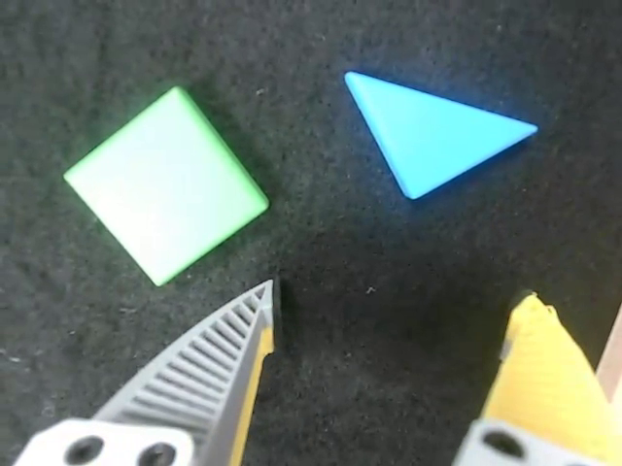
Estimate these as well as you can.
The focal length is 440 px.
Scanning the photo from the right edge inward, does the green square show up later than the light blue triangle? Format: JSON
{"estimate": "yes"}
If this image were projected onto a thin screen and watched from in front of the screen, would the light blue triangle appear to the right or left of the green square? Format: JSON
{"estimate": "right"}
